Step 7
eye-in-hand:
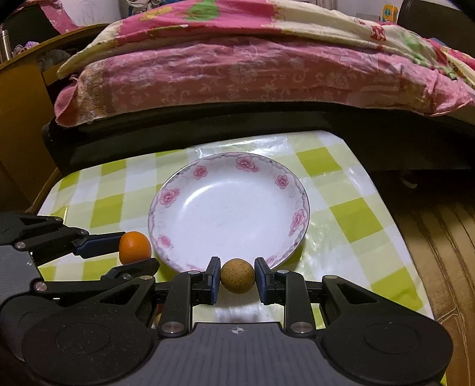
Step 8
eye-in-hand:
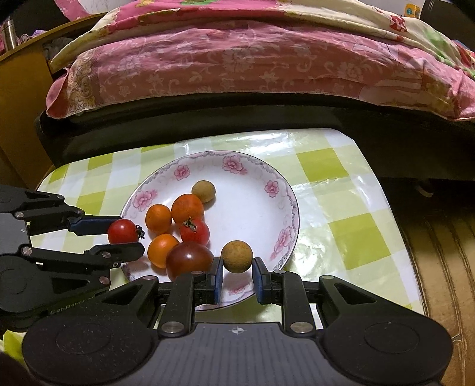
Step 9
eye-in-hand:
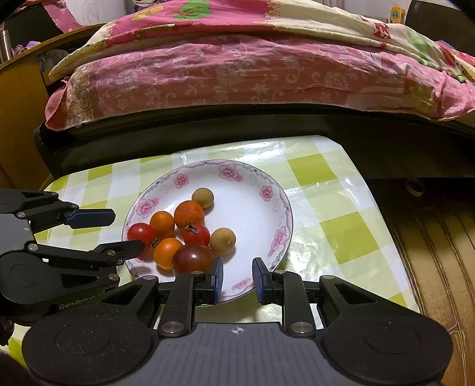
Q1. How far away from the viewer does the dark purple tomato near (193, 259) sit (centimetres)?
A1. 18.1 cm

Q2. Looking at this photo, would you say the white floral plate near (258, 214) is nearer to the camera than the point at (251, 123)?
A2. Yes

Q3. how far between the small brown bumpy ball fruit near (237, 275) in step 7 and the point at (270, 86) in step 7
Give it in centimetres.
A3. 31.0 cm

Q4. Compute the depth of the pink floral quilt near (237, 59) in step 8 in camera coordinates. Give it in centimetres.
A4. 24.9 cm

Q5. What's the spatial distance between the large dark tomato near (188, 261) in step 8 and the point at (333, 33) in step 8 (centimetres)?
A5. 35.4 cm

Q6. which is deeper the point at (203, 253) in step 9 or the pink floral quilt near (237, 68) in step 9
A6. The pink floral quilt near (237, 68) in step 9

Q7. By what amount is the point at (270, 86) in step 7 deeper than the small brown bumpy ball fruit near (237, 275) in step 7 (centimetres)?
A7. 18.7 cm

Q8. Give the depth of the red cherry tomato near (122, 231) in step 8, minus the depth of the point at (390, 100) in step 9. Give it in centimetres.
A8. -11.2 cm

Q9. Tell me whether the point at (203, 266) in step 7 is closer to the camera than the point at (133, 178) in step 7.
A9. Yes

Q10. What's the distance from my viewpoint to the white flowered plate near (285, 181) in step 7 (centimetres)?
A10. 27.0 cm

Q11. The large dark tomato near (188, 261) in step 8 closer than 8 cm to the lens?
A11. No

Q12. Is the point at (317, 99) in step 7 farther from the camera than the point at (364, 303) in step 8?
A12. Yes

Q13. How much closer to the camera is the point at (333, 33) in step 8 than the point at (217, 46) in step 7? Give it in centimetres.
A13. 5.8 cm

